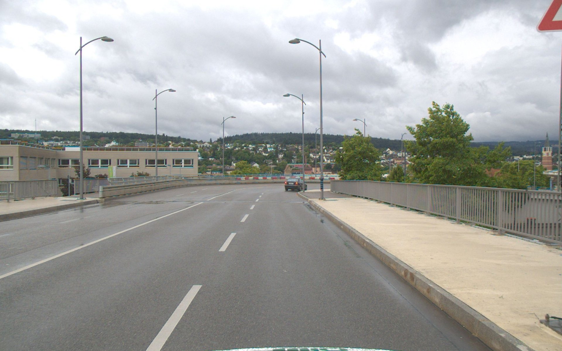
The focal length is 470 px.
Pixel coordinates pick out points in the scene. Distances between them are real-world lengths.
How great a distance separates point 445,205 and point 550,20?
10529 millimetres

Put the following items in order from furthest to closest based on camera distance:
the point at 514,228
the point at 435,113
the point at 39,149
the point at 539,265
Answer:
the point at 39,149
the point at 435,113
the point at 514,228
the point at 539,265

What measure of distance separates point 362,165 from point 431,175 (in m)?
7.30

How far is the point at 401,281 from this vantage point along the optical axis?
276 inches

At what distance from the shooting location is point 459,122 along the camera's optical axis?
2965 centimetres

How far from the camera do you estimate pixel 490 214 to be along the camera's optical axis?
36.8 feet

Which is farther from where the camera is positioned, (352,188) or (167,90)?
(167,90)

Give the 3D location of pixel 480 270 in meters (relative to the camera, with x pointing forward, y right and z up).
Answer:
(6.66, 2.75, -1.31)

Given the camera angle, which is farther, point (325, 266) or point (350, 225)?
point (350, 225)

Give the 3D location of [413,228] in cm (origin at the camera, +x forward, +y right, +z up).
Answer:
(1177, 318, -131)

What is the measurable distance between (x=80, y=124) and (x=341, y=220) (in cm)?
1804

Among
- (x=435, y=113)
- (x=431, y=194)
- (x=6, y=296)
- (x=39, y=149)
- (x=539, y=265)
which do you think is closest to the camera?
(x=6, y=296)

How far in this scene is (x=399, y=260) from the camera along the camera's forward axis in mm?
7742

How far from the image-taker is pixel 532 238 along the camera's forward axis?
9510mm

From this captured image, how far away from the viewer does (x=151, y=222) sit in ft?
48.6

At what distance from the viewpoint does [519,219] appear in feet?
32.4

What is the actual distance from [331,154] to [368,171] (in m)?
3.57

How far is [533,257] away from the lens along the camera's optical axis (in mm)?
7500

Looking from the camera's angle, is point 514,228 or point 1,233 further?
point 1,233

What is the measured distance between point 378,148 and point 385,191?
18.1 metres

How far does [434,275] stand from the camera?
6399mm

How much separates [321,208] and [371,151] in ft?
65.7

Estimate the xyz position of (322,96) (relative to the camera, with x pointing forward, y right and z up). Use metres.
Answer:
(26.61, 2.07, 4.11)
